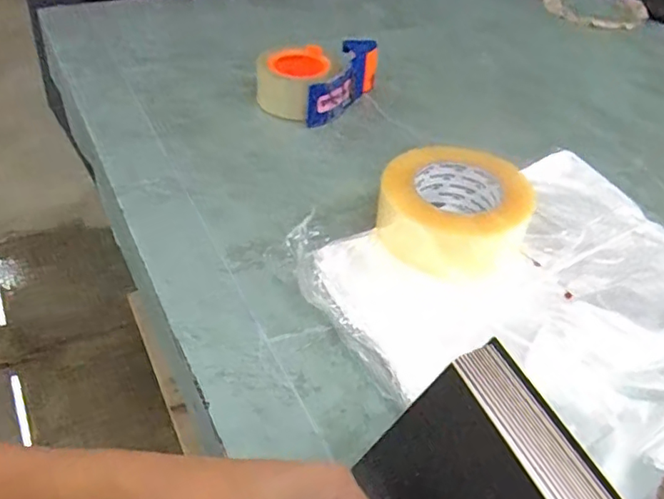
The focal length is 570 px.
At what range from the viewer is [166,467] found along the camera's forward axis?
23.1cm

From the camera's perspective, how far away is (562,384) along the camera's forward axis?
399mm

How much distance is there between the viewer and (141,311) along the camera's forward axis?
4.746 ft

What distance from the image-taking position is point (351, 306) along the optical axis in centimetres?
46.7

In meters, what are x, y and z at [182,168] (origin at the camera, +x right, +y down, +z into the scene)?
(-0.168, -0.091, 0.640)

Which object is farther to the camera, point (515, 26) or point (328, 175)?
point (515, 26)

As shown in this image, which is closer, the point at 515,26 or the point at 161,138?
the point at 161,138

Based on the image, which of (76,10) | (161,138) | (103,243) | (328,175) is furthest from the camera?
(103,243)

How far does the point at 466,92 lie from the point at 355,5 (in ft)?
1.536

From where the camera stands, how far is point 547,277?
499 millimetres

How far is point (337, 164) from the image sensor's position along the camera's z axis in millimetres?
647

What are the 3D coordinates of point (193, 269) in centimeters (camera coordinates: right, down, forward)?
(-12.7, 1.9, 51.9)

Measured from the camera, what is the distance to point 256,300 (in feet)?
1.619

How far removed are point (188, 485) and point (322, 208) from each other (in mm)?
379

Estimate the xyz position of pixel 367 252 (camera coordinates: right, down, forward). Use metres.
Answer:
(0.032, 0.003, 0.509)

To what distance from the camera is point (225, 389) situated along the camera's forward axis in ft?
1.419

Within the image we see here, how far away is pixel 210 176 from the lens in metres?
0.623

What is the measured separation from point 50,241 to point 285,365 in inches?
59.16

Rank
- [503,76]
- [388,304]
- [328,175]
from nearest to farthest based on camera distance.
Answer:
[388,304], [328,175], [503,76]

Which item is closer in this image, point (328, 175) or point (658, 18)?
point (328, 175)

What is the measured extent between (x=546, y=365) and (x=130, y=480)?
308mm

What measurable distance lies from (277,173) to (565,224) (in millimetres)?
300

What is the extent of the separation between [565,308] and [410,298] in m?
0.127
